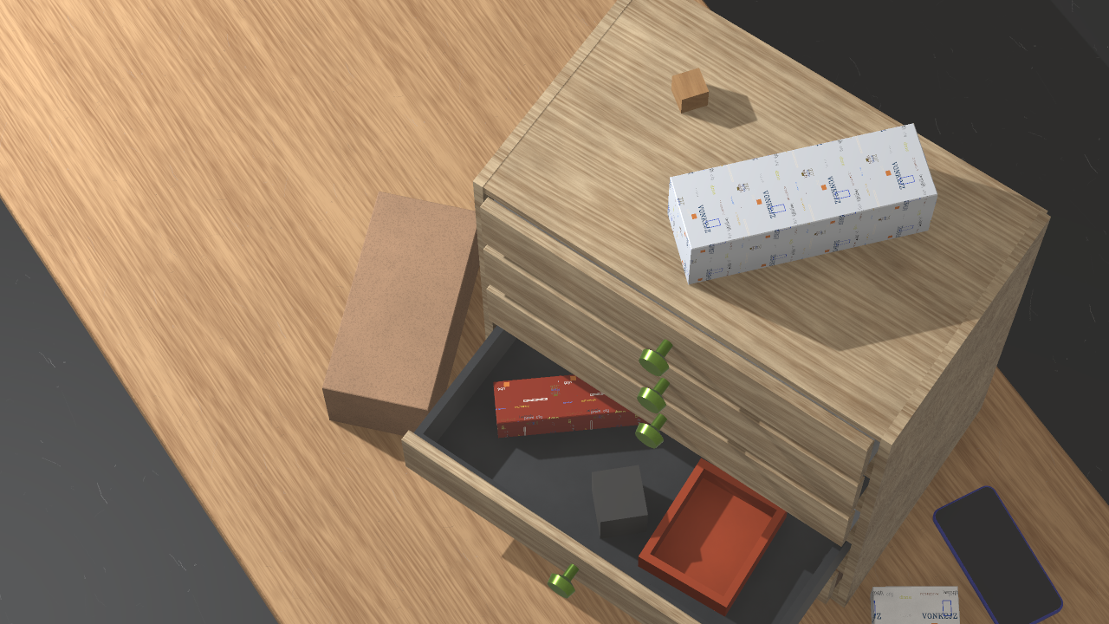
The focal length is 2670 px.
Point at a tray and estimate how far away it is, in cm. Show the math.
Pixel: (711, 537)
Edge pixels: (679, 589), (744, 485)
Apparent size = √((744 − 679)² + (589 − 485)²) = 123 px
Real size ≈ 12.1 cm
Distance = focal length × real size ÷ apparent size = 2670 × 12.1 ÷ 123 = 262.7 cm
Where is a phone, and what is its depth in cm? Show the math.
Pixel: (997, 559)
Edge pixels: (968, 578), (1027, 543)
Apparent size = √((1027 − 968)² + (578 − 543)²) = 69 px
Real size ≈ 7.0 cm
Distance = focal length × real size ÷ apparent size = 2670 × 7.0 ÷ 69 = 270.9 cm
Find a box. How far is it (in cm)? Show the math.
Pixel: (403, 315)
Edge pixels: (373, 429), (433, 202)
Apparent size = √((433 − 373)² + (429 − 202)²) = 235 px
Real size ≈ 23.8 cm
Distance = focal length × real size ÷ apparent size = 2670 × 23.8 ÷ 235 = 270.4 cm
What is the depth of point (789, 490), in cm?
242.4
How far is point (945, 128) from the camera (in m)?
3.821
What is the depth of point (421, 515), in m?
2.672
